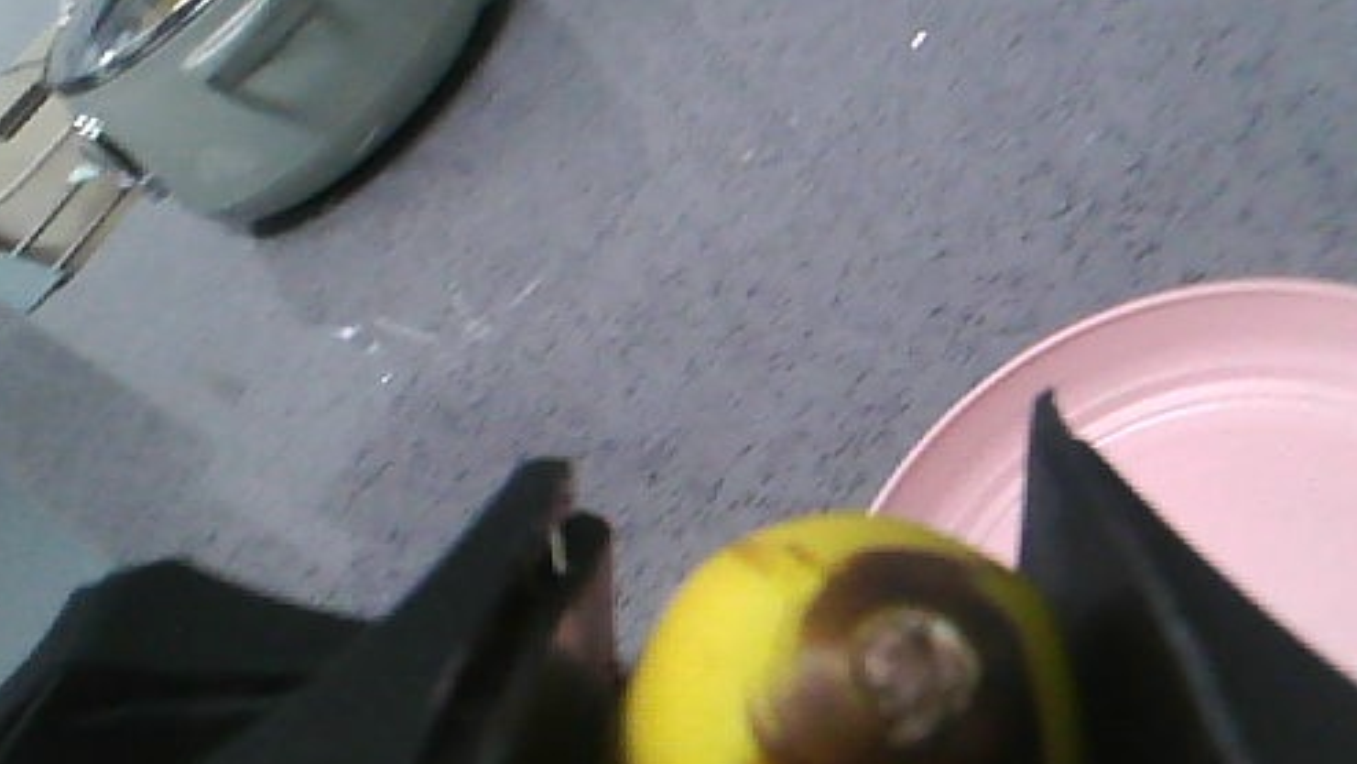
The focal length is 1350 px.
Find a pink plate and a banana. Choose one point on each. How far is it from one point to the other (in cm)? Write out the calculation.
Pink plate: at (1319, 435), depth: about 33.7 cm
Banana: at (850, 693), depth: about 7.7 cm
Gap across the image: about 13.4 cm
Depth gap = 33.7 - 7.7 = 26.0 cm
Straight-line distance = sqrt(gap across the image^2 + depth gap^2) = sqrt(13.4^2 + 26.0^2) = 29.2 cm
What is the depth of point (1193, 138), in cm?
43.8
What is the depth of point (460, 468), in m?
0.557
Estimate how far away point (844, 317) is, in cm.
48.1
